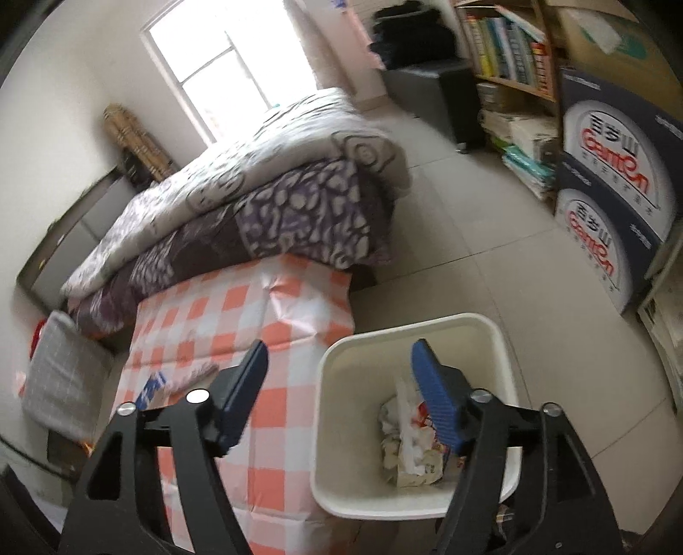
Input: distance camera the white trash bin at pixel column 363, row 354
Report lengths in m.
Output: Its depth is about 0.339 m.
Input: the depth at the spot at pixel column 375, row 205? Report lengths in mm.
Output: That's 540 mm.
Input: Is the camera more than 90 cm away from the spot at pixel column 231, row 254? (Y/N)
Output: N
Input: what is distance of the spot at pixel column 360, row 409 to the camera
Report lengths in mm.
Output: Depth: 401 mm.
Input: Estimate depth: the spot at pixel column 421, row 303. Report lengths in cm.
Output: That's 63.3 cm.
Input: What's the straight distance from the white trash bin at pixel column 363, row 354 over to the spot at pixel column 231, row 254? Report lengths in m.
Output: Around 0.406 m, point to point.
